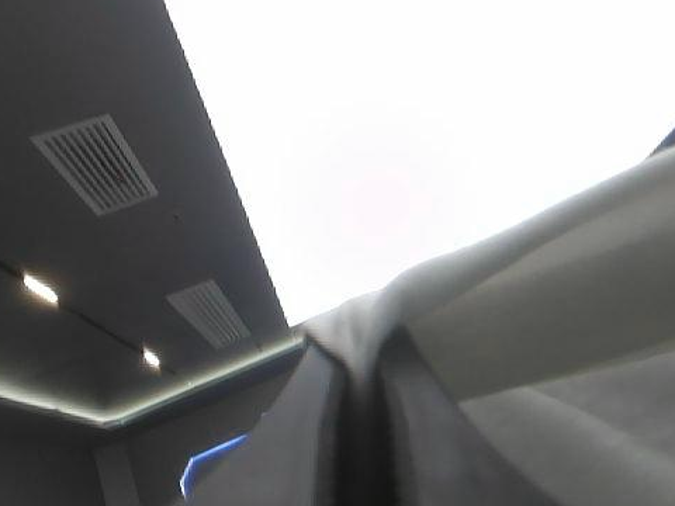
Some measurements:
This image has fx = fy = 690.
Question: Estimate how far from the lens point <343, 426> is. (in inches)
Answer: 3.9

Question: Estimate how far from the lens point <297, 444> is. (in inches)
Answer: 3.2

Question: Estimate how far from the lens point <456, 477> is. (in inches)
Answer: 3.0

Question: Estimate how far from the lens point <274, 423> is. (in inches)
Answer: 3.4

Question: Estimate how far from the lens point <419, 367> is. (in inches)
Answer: 3.9

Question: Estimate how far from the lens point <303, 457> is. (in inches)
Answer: 3.1

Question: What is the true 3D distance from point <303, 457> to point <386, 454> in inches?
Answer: 0.7

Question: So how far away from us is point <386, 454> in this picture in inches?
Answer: 3.7

